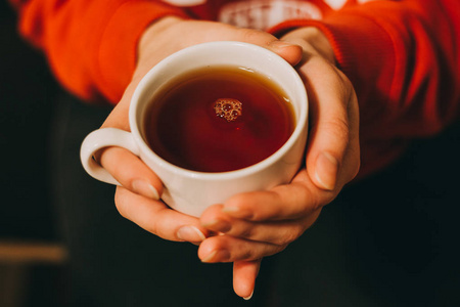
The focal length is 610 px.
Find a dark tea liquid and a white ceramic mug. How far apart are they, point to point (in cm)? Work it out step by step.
Dark tea liquid: pixel (209, 126), depth ≈ 35.5 cm
White ceramic mug: pixel (208, 183), depth ≈ 29.9 cm
Difference across the image ≈ 3.1 cm
Depth difference = 35.5 - 29.9 = 5.6 cm
Total distance = √(difference across the image² + depth difference²) = √(3.1² + 5.6²) = 6.4 cm
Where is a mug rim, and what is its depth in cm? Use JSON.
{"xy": [233, 172], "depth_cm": 29.8}
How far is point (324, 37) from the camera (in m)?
0.402
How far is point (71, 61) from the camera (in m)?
0.466
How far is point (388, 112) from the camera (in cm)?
42.2
